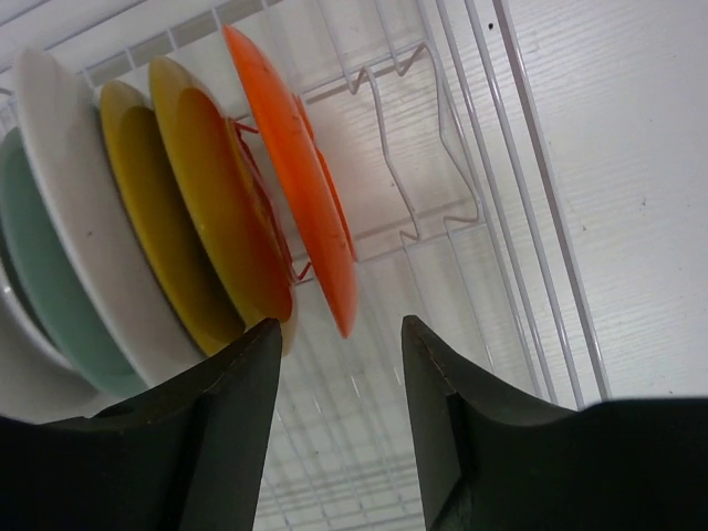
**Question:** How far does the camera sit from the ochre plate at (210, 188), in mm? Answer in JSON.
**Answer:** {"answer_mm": 156}

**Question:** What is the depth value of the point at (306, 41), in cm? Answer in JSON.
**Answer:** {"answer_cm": 26}

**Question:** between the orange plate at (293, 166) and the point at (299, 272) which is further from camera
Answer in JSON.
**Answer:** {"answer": "point at (299, 272)"}

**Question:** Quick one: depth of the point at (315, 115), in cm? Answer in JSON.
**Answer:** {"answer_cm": 27}

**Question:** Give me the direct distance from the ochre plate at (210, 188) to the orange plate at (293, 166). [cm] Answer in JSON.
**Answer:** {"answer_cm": 3}

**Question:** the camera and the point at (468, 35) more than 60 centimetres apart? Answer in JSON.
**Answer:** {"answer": false}

